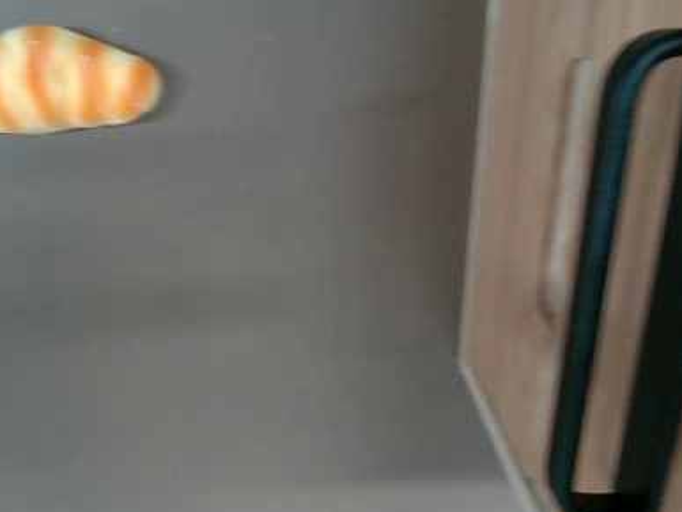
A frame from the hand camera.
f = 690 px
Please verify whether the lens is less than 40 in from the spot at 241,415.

Yes.

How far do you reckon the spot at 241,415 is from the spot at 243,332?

2.8 in.

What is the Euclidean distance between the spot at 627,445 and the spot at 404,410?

11.4 in.

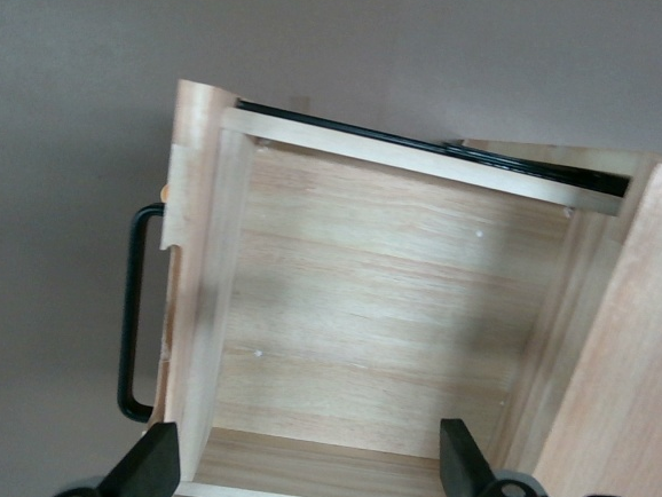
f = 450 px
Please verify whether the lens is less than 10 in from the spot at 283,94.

No.

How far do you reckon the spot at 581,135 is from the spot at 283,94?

14.7 in.

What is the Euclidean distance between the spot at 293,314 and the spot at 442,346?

5.3 in.

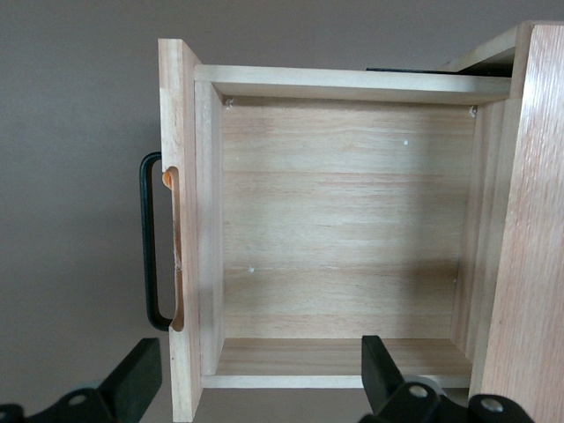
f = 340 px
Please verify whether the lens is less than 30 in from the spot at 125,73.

Yes.

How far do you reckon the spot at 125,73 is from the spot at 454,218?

20.2 in.

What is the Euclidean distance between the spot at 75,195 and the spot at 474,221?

22.9 in.

